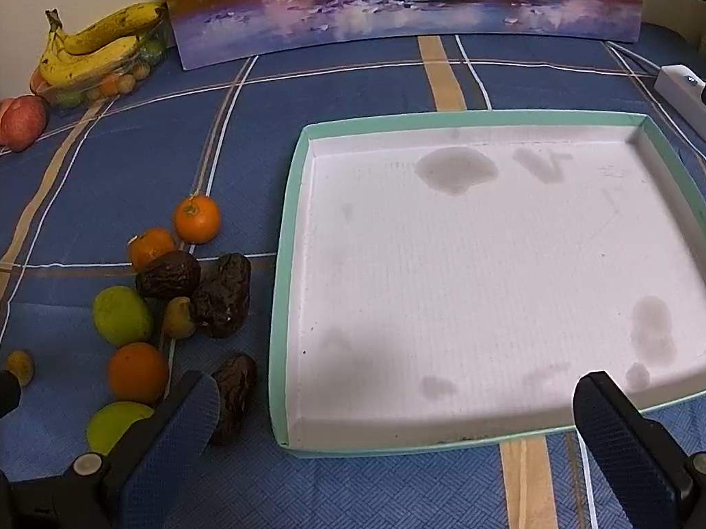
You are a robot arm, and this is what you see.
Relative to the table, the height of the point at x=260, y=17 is 4.3 centimetres.
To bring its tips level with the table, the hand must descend 9.1 centimetres.
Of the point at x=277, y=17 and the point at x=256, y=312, the point at x=256, y=312 is lower.
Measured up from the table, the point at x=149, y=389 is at 1.8 centimetres.
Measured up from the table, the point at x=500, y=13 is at 2.5 centimetres.
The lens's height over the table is 21.8 centimetres.
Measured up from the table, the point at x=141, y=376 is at 2.3 centimetres.
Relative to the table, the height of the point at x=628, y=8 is 4.7 centimetres.
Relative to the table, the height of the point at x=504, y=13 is 2.6 centimetres.
